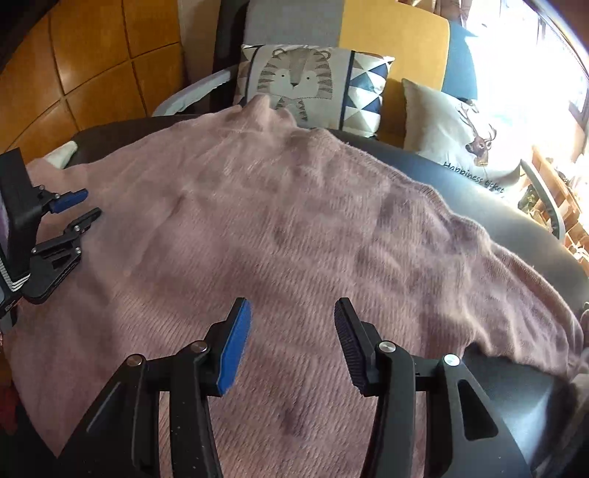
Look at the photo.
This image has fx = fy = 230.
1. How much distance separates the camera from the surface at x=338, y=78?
52.7cm
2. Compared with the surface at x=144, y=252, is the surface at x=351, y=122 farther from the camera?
yes
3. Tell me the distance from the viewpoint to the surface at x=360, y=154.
24.5cm
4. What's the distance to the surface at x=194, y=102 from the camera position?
54.5cm
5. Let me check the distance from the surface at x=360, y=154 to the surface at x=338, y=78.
48.4cm
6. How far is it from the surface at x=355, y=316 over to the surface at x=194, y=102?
72.4cm
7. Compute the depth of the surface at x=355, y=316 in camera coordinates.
9.6cm
